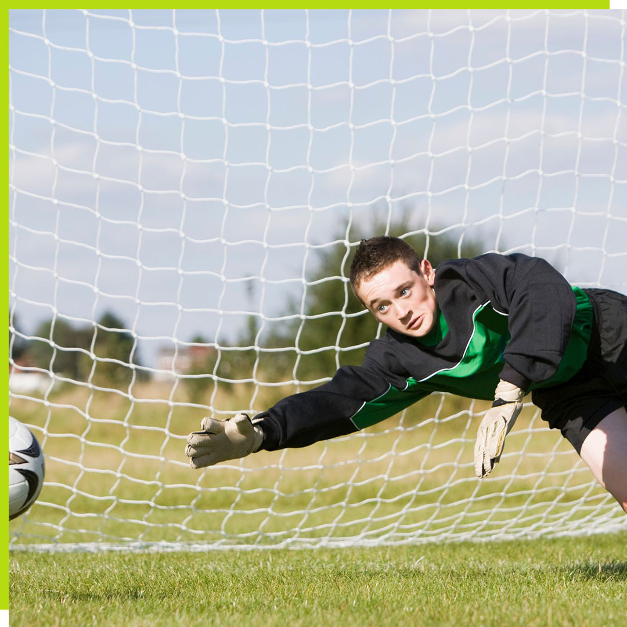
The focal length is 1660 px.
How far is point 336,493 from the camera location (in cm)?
1608

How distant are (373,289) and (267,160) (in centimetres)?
475

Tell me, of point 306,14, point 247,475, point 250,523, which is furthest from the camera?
point 247,475

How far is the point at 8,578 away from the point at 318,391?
151 centimetres

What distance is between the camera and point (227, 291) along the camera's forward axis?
11195 mm

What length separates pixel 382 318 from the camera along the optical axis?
650 centimetres

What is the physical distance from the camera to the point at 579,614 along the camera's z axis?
522 cm

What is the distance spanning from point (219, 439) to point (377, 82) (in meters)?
5.53

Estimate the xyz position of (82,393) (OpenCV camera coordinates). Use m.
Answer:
(-3.03, 1.06, 21.77)

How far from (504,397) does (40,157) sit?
5729 mm

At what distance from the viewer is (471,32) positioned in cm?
1123

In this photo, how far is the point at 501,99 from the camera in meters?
11.2

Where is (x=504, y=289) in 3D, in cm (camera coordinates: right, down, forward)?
(72, -9, 624)

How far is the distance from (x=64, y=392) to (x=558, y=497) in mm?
9628

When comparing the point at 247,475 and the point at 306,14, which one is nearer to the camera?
the point at 306,14

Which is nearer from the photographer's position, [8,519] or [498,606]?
[498,606]

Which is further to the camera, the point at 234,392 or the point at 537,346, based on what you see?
the point at 234,392

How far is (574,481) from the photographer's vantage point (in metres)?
17.4

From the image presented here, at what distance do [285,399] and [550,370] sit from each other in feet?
4.42

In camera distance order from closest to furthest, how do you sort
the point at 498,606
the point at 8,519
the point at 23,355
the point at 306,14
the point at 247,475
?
the point at 498,606 → the point at 8,519 → the point at 306,14 → the point at 247,475 → the point at 23,355

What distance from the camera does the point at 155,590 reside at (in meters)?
6.34

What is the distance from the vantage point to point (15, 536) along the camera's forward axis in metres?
11.3

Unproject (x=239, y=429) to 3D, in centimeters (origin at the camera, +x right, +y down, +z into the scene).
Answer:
(-27, 42, 603)
